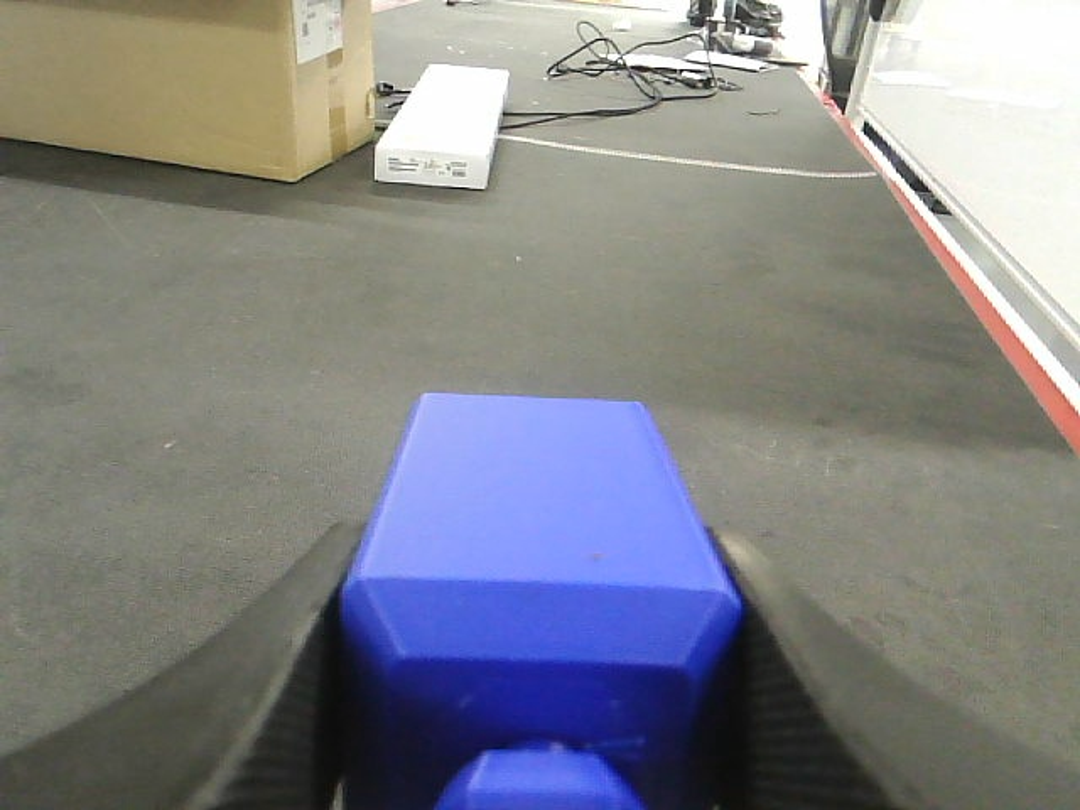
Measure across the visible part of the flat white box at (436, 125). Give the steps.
Actual size ≈ 14.2 cm
Edge pixels: (391, 122), (498, 131)
Size in pixels = √((498 - 391)² + (131 - 122)²) = 107 px
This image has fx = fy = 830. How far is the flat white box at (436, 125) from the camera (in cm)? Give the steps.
Depth = focal length · actual size / size in pixels = 830 · 14.2 / 107 = 110.1 cm
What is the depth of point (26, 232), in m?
0.806
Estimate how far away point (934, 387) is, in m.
0.673
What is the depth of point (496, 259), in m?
0.846
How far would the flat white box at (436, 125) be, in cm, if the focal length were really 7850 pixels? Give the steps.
Depth = focal length · actual size / size in pixels = 7850 · 14.2 / 107 = 1041.8 cm
